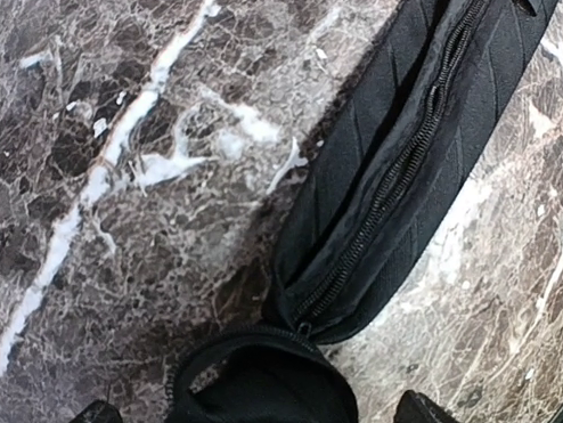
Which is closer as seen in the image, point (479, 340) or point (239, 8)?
point (239, 8)

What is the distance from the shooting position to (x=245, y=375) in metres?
0.10

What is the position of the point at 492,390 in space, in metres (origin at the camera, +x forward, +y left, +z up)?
(0.135, -0.089, -0.073)

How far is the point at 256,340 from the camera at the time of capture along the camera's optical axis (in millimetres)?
106

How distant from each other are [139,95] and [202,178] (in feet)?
0.10

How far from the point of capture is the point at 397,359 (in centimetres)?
12.4

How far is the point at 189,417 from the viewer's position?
0.323 ft

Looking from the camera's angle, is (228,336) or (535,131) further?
(535,131)

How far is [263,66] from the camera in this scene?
0.11 meters

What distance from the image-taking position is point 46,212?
10.0 centimetres

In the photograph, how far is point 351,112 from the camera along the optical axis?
4.58 inches

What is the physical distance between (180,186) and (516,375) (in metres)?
0.15

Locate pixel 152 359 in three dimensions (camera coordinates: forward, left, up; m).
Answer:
(0.108, 0.039, -0.045)

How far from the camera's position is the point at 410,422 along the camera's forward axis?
0.09 meters

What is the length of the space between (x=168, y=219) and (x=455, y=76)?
10.7 centimetres

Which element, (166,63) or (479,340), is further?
(479,340)

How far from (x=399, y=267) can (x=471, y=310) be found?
38 mm

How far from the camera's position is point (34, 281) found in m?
0.10

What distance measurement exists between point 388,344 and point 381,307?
15 mm

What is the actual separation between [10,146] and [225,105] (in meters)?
0.07

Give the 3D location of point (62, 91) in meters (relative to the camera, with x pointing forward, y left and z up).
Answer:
(0.100, 0.065, 0.036)
